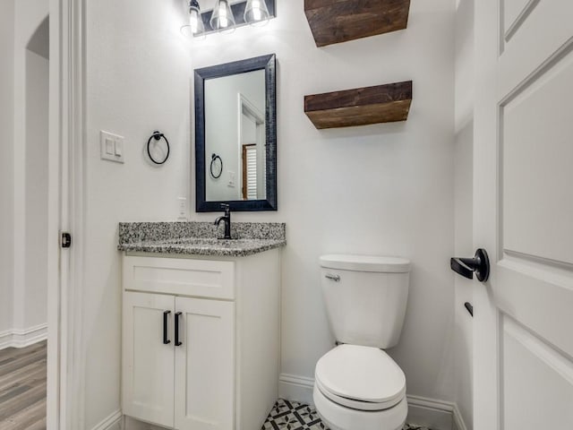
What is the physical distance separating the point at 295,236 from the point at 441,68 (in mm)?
1141

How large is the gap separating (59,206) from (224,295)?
0.77 metres

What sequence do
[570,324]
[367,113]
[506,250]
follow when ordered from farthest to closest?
[367,113]
[506,250]
[570,324]

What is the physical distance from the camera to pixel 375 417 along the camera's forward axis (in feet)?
2.87

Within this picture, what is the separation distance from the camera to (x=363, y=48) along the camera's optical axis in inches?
58.8

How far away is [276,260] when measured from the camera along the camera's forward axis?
1.54 m

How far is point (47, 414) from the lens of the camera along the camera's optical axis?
111cm

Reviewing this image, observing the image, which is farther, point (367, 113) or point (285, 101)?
point (285, 101)

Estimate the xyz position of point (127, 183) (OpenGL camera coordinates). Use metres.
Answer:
(-0.79, 0.16, -1.36)

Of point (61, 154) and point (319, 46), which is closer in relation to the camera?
point (61, 154)

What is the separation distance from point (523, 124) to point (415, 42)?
1.20 m

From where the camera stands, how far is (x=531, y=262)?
0.47 meters

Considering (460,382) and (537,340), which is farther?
(460,382)

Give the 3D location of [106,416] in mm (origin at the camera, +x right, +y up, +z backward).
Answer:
(-807, -899, -1226)

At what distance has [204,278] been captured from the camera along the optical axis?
1.18 metres

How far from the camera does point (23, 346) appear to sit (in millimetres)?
2092

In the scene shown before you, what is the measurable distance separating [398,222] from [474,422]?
90 cm

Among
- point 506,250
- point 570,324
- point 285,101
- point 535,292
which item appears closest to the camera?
point 570,324

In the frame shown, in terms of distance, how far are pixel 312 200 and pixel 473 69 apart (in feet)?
2.99

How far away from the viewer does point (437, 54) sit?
4.52ft

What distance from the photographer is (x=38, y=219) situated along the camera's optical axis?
2191 millimetres

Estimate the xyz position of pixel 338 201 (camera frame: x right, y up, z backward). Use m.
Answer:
(0.29, 0.08, -1.52)

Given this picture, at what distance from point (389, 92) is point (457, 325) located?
3.69 ft
